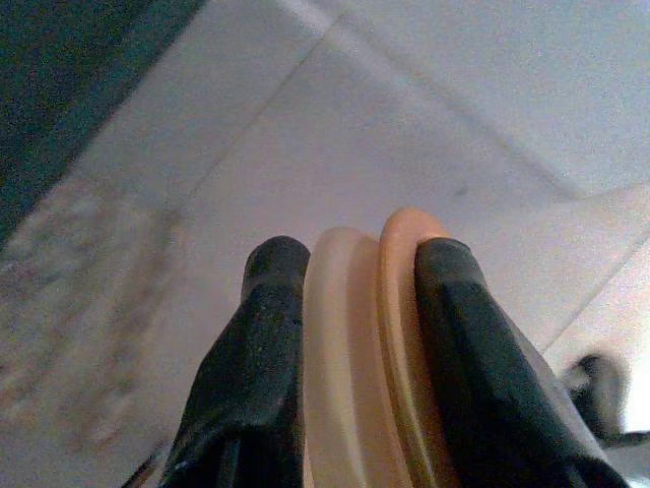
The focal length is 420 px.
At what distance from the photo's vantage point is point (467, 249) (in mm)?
91

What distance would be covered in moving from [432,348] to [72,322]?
0.746 metres

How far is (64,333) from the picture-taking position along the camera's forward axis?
664 mm

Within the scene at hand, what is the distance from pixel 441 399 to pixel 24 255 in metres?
0.789

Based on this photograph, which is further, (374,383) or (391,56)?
(391,56)

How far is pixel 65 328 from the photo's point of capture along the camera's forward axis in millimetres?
664

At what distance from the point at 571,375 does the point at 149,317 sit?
670mm

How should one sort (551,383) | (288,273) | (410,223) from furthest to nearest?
1. (410,223)
2. (288,273)
3. (551,383)

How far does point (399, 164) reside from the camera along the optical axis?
0.656 m

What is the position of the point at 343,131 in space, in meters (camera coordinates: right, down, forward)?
(0.023, -0.181, 0.665)

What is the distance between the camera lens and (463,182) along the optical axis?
64.5cm

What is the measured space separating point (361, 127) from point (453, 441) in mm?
641

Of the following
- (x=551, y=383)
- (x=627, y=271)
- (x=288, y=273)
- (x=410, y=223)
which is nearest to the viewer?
(x=551, y=383)

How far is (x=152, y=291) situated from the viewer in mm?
676

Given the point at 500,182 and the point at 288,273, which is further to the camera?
the point at 500,182

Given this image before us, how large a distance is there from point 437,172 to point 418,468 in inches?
24.69

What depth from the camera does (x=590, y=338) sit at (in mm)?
628

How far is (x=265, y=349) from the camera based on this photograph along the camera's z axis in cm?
6.1

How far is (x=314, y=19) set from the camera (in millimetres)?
665

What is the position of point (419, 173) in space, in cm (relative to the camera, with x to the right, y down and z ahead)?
(14.3, -11.1, 65.2)

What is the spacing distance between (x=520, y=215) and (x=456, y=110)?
19.1 cm

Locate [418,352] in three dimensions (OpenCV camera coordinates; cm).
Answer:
(1.5, 1.9, 7.1)

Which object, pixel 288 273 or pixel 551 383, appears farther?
pixel 288 273
